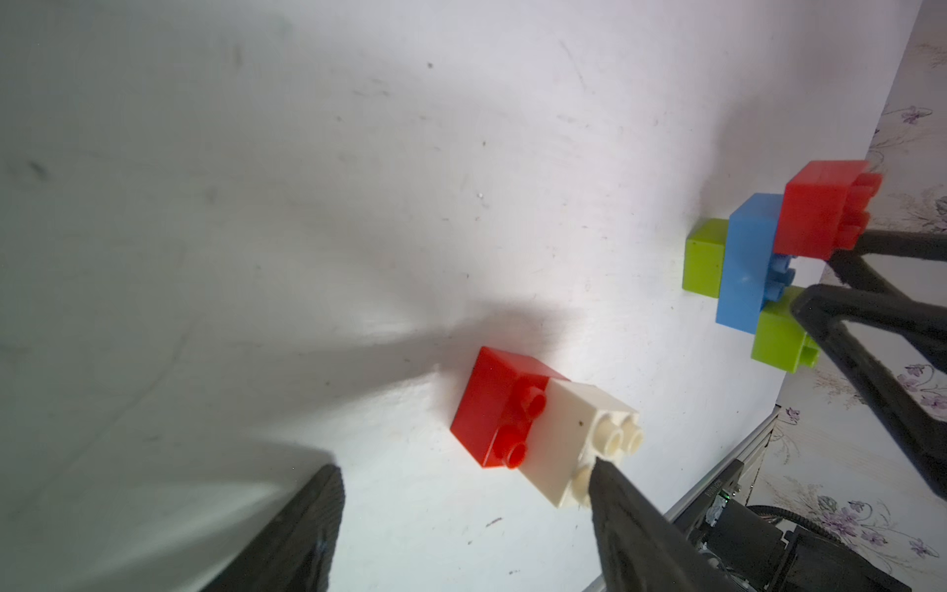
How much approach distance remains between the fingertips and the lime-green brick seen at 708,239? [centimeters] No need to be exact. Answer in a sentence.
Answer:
The gripper's remaining advance to be level with the lime-green brick seen at 708,239 is 11 centimeters.
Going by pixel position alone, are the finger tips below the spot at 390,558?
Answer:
No.
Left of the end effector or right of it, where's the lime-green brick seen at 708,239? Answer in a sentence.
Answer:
The lime-green brick seen at 708,239 is positioned to the gripper's right.
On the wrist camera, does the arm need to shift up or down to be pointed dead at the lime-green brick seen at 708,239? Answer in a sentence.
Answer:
In the wrist camera frame, the gripper points at the lime-green brick seen at 708,239 by going up.
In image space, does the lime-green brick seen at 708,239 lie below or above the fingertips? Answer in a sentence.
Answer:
In the image, the lime-green brick seen at 708,239 is above the fingertips.
